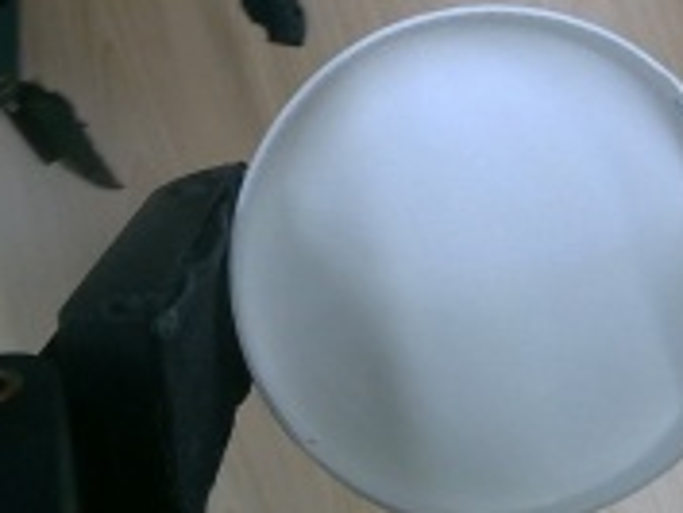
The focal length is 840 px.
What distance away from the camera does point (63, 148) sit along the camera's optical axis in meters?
0.258

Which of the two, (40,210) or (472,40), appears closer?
(472,40)

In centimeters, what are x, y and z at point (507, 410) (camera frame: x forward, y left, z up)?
(8.4, -1.7, -1.5)

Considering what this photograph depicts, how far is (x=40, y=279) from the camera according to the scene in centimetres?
38.7

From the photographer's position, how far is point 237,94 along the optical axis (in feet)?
1.268

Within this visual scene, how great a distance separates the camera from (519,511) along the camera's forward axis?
0.083 metres

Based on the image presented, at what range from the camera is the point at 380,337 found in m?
0.085

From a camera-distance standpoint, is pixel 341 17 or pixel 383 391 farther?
pixel 341 17

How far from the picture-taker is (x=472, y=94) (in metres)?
0.083

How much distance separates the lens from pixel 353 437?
0.085 meters

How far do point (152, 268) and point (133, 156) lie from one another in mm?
324

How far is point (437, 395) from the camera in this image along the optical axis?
0.276ft

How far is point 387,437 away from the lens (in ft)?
0.277

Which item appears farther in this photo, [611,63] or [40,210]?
[40,210]

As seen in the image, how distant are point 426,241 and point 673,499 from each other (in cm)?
32.4

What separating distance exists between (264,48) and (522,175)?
12.64 inches

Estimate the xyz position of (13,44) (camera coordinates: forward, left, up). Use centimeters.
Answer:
(24.0, 9.2, 6.0)

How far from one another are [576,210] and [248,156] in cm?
31.0

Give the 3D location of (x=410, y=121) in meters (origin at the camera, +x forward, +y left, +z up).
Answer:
(0.084, -0.007, 0.014)

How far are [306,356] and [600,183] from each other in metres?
0.034

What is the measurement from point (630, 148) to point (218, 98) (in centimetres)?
32.3
